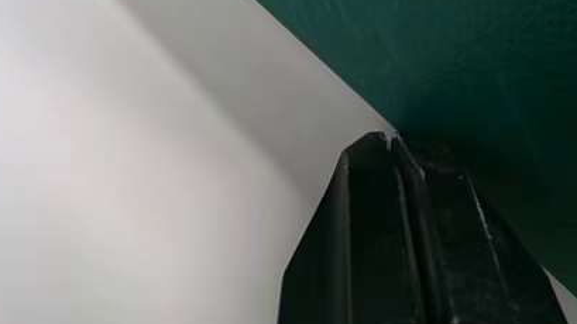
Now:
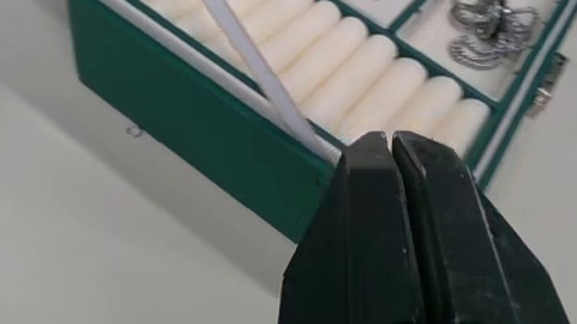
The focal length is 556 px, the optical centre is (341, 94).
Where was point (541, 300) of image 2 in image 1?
on the gripper
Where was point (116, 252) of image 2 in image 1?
out of view
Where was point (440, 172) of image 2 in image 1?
on the gripper
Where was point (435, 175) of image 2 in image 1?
on the gripper
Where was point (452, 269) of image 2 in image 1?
on the gripper
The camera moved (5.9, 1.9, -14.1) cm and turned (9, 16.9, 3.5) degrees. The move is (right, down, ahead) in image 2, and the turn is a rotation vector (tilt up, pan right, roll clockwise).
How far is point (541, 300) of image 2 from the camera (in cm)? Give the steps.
In image 1: it moves with the camera, so can't triangulate
Depth ~ 6.2 cm
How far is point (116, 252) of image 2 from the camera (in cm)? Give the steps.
In image 1: out of view, so can't triangulate
Depth ~ 19.7 cm
